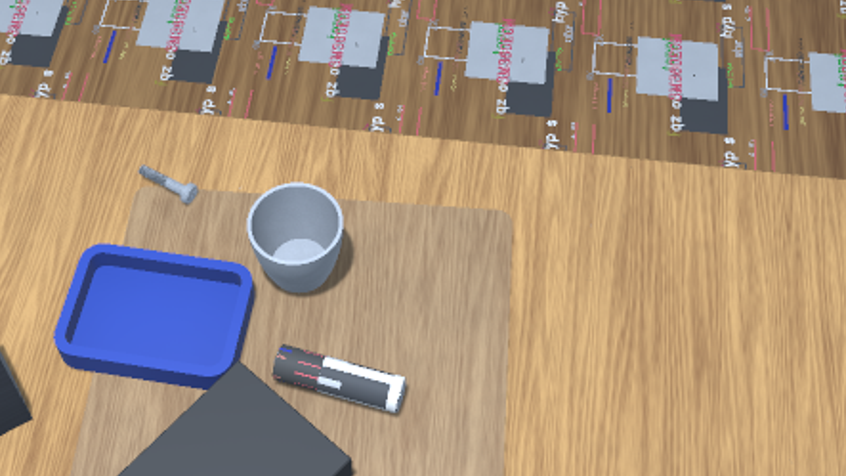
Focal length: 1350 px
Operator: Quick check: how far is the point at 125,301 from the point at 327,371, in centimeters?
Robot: Roughly 12.0 cm
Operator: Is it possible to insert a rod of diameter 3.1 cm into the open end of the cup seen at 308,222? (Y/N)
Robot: Y
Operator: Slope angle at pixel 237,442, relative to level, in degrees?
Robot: Roughly 0°
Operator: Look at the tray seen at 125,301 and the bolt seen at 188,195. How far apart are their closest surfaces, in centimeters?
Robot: Roughly 3.9 cm
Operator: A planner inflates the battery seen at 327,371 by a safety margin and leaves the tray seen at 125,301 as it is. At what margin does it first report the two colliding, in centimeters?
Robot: Roughly 2.0 cm
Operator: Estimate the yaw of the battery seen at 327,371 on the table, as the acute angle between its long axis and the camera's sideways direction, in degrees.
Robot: Roughly 16°
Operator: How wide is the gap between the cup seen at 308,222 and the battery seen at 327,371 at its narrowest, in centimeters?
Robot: Roughly 3.2 cm
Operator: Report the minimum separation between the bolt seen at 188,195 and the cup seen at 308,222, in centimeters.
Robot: Roughly 5.3 cm
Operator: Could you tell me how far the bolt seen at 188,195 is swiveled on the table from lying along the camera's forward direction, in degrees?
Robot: Roughly 62°
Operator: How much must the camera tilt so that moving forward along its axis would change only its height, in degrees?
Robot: Roughly 31°
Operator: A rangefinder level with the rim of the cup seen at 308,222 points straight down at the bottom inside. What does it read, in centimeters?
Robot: Roughly 4.1 cm
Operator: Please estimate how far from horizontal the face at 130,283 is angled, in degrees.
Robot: Roughly 0°
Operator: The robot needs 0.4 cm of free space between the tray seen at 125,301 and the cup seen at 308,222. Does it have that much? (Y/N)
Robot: Y
